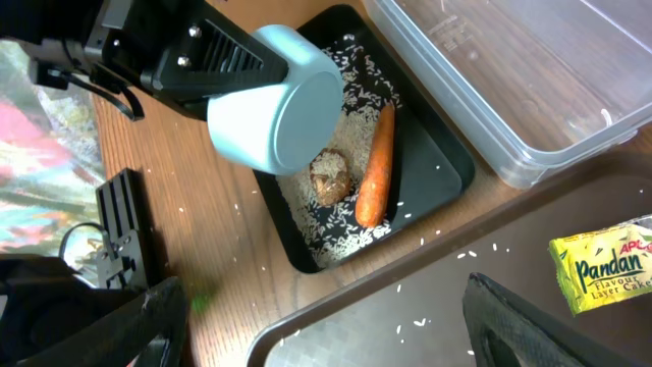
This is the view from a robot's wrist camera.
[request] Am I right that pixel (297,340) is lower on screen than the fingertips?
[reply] Yes.
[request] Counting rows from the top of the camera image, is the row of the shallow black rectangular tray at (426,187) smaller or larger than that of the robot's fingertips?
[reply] Smaller.
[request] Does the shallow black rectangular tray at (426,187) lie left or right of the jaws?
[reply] Right.
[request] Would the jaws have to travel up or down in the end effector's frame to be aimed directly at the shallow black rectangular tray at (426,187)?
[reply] Down.
